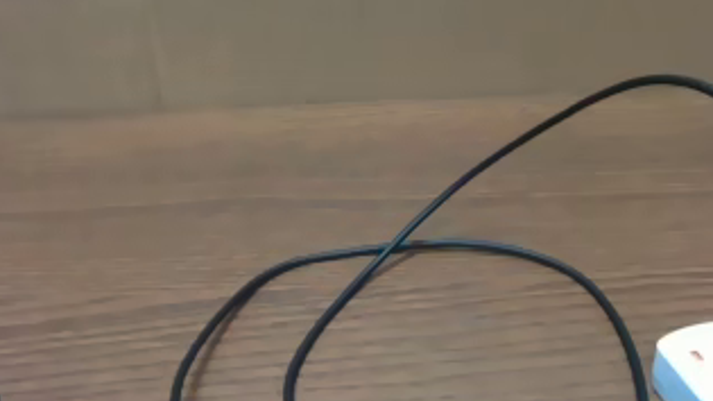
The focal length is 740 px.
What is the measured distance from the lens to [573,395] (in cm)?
33.8

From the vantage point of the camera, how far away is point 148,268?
17.33 inches

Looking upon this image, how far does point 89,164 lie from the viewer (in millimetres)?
561

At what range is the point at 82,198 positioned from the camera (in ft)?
1.70

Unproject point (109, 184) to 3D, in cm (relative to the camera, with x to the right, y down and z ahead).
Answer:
(-17.7, -1.2, 53.1)

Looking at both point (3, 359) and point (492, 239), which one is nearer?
point (3, 359)

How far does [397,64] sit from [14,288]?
1.123 ft

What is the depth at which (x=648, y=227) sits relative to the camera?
44.5 centimetres

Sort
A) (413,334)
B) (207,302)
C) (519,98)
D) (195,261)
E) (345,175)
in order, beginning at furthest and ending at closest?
1. (519,98)
2. (345,175)
3. (195,261)
4. (207,302)
5. (413,334)

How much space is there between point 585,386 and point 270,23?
1.283 feet

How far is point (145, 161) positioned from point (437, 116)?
232 millimetres

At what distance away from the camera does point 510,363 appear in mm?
358

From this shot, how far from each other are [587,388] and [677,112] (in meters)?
0.32

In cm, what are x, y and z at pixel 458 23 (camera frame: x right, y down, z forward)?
(8.5, -14.7, 60.1)

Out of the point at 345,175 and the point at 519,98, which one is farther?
the point at 519,98

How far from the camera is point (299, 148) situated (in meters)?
0.56

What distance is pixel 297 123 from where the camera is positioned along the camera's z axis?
59.9 centimetres

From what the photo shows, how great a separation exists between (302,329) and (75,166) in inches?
10.54

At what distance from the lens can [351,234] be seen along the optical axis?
18.03 inches

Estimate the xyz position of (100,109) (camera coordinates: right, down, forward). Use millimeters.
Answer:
(-224, -80, 644)

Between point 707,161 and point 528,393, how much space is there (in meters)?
0.26

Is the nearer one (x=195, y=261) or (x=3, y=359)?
(x=3, y=359)

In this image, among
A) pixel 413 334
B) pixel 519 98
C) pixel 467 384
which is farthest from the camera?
pixel 519 98
